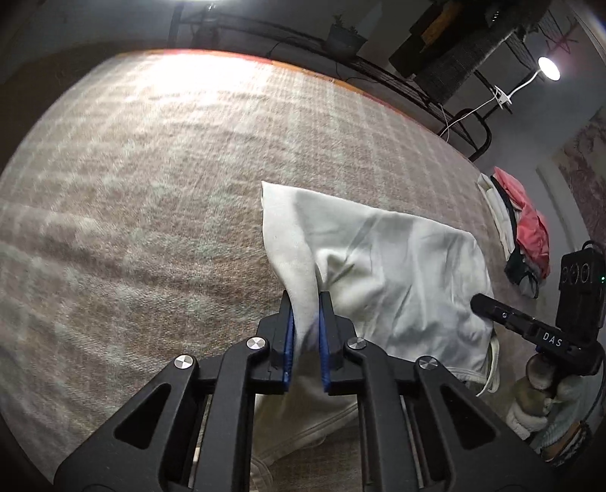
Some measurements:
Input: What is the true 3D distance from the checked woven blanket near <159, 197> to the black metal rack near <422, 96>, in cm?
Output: 124.0
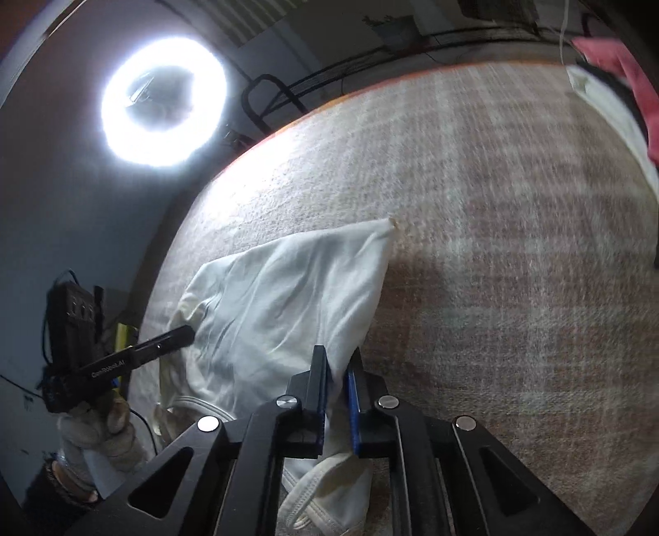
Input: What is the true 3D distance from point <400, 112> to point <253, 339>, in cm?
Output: 24.4
